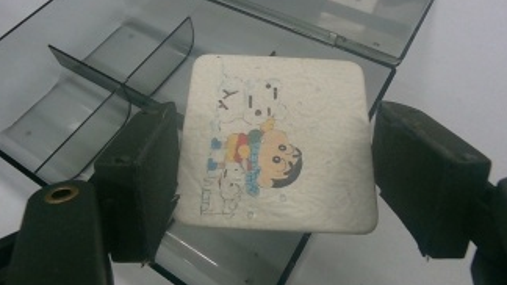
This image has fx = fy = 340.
Prompt: Does the white square coaster fit in 0.025 m of space side to side?
A) No B) Yes
Response: A) No

Prompt: Length of the straight line joining the lid seen at (340, 0) and the white square coaster seen at (276, 173)?
A) 0.386 m B) 0.191 m
Response: B) 0.191 m

